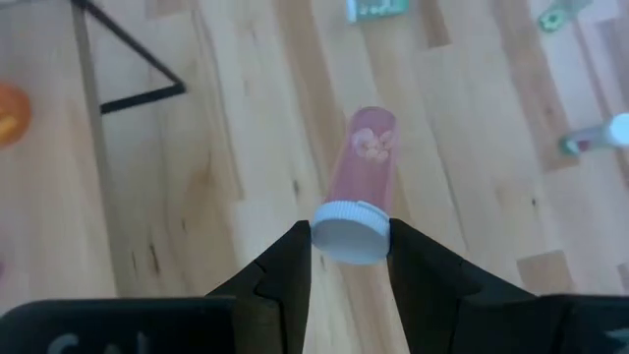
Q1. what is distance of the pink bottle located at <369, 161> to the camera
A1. 11.6 cm

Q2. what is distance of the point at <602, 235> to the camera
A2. 30.3 cm

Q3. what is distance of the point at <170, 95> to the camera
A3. 33.0 cm

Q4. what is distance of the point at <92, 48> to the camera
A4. 33.7 cm

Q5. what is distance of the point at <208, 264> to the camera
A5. 31.1 cm

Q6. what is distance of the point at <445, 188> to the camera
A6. 31.2 cm

